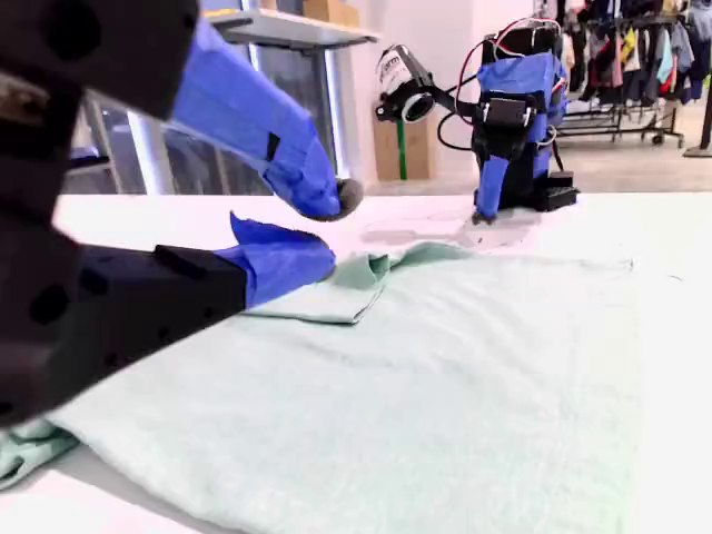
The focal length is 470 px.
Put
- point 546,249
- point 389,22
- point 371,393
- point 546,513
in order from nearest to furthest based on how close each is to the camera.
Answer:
point 546,513, point 371,393, point 546,249, point 389,22

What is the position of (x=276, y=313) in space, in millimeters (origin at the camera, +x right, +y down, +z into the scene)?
(-71, 41, 324)

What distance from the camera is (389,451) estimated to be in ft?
0.62

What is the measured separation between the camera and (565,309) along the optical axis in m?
0.30

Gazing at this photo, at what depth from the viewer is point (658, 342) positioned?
263 millimetres

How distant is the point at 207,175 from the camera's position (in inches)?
96.85

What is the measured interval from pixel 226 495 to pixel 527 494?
10.6 cm

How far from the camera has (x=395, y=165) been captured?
3.54m

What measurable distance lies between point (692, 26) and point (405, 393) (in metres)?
4.17

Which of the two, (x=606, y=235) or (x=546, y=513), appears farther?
(x=606, y=235)

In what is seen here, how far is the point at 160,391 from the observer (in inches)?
9.96

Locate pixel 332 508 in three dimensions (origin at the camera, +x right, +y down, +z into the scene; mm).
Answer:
(-17, 94, 166)

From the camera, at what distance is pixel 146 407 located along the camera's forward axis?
24.0cm

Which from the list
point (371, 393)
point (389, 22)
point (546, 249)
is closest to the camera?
point (371, 393)

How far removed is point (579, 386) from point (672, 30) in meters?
4.08

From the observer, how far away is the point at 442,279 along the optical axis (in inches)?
14.28

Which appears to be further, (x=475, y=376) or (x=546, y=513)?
(x=475, y=376)

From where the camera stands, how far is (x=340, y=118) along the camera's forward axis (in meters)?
3.31

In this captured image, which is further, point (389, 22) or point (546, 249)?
point (389, 22)

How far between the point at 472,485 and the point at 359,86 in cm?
343.0

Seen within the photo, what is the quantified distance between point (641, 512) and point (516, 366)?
0.295 feet

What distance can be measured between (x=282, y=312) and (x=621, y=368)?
0.668ft

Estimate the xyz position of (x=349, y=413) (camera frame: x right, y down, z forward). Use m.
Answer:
(-0.014, 0.077, 0.216)
